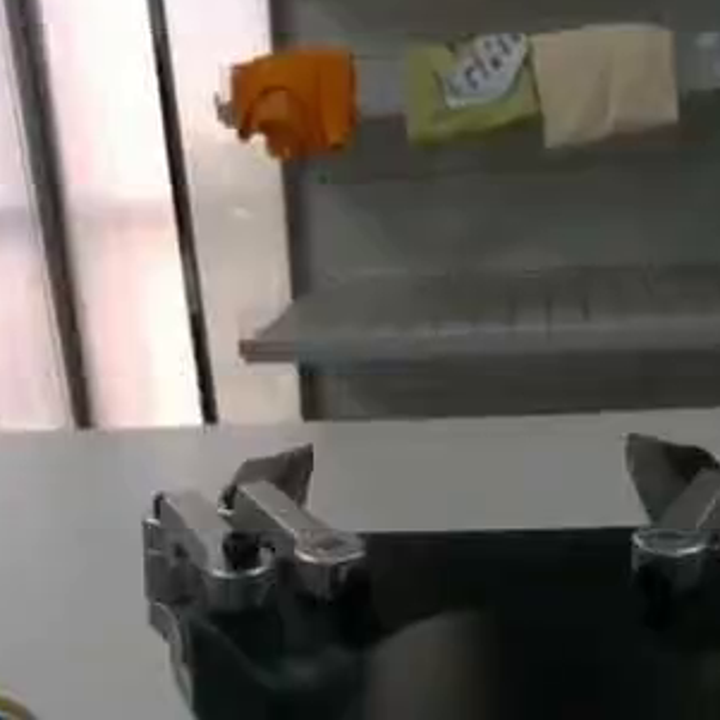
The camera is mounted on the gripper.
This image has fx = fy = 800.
Judging by the image, how wide do you think the cloth at (603, 68) is?
A. 0.041 meters
B. 0.068 meters
C. 0.114 meters
D. 0.189 meters
D
How far away from the viewer does the cloth at (603, 68) sit?
A. 1.110 meters
B. 0.535 meters
C. 2.303 meters
A
